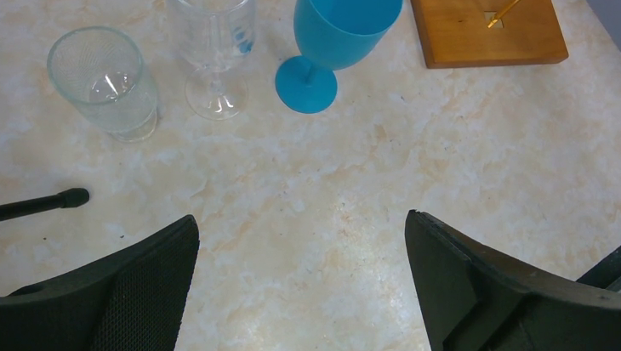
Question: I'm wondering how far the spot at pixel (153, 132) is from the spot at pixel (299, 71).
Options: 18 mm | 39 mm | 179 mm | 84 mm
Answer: 179 mm

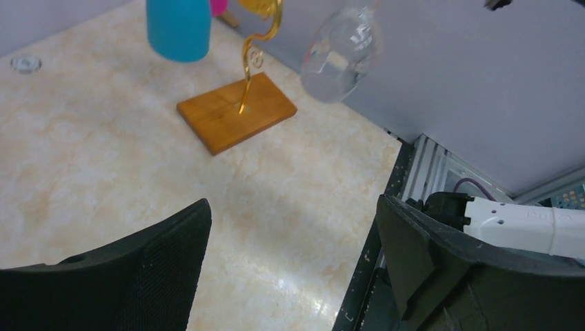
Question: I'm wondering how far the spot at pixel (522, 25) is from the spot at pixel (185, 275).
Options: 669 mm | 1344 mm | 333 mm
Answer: 669 mm

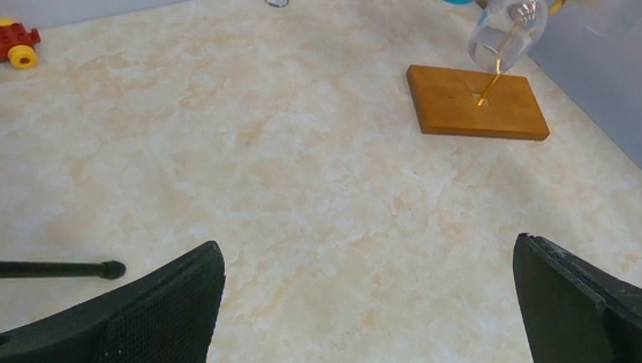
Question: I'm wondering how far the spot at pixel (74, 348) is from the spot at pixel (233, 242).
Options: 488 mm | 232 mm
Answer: 488 mm

